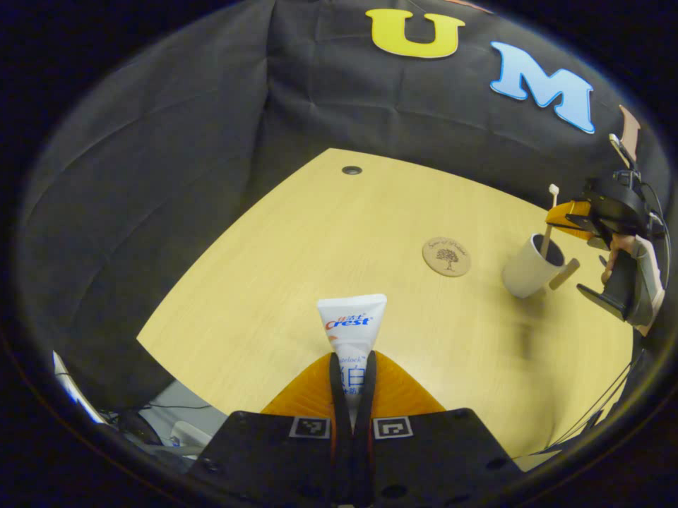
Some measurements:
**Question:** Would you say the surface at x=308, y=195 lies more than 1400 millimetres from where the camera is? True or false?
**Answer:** False

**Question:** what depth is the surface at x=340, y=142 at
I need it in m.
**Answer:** 0.831 metres

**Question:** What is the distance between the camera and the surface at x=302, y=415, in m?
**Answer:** 0.071 metres

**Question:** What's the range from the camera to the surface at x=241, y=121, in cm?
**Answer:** 72.7 centimetres

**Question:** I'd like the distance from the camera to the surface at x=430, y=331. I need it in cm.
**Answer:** 32.0 centimetres

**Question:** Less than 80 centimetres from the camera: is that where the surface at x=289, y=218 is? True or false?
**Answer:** True

